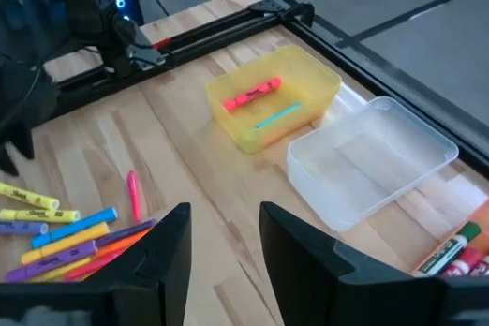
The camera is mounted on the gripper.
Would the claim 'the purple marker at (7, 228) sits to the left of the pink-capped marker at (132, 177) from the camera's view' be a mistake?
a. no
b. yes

a. no

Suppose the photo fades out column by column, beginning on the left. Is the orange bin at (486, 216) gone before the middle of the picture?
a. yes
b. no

b. no

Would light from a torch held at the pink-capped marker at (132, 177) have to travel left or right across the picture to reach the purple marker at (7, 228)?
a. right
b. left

b. left

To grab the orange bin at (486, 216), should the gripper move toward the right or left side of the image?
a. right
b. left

a. right

